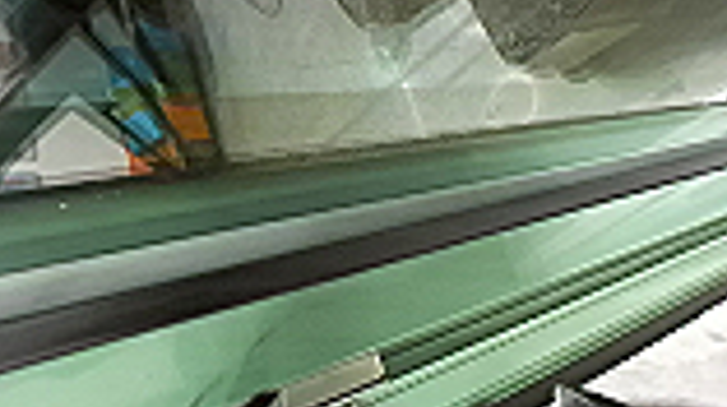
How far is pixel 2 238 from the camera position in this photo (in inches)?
8.31

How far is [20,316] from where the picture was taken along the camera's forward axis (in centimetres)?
19.7

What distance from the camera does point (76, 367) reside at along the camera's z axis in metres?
0.197

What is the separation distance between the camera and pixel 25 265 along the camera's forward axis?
207 millimetres

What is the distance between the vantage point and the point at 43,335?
0.194m

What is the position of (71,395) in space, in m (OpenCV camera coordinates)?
(-0.139, 0.092, 0.198)

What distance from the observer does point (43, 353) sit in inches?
7.55

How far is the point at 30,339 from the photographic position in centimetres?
19.2

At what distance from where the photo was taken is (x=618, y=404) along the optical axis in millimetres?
98

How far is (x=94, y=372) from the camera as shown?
200 mm
